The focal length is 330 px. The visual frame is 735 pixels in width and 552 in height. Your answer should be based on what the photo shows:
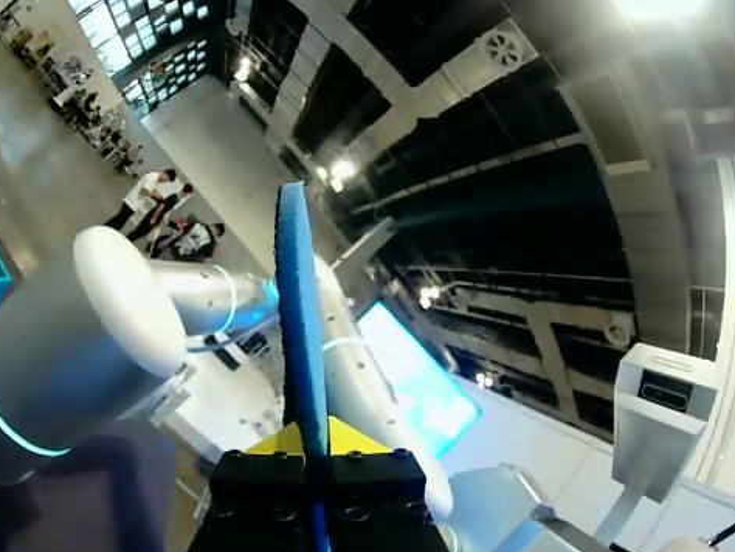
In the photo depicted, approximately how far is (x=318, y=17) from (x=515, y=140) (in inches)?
142.74

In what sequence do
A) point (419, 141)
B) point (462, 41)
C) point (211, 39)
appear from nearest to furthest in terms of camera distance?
point (462, 41) → point (419, 141) → point (211, 39)

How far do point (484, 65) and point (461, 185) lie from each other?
2009 millimetres

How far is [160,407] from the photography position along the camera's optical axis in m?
1.137

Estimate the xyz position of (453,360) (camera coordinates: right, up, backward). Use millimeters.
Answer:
(2076, -1961, -7429)

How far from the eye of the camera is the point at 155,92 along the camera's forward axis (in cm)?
592.4

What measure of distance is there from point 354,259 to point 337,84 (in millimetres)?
3490

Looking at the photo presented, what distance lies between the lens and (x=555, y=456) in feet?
6.024

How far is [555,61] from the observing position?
2.484m

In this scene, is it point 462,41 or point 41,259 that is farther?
point 462,41

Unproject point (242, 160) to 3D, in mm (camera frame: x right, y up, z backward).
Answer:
(-2913, 2826, -7137)

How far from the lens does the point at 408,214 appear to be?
6.272 m

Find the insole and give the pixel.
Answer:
(298, 301)

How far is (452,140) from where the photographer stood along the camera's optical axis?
4.385 m

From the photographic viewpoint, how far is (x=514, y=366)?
6.140 metres

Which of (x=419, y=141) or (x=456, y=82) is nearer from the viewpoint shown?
(x=456, y=82)

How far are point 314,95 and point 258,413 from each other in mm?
5706

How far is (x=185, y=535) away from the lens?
1.222m
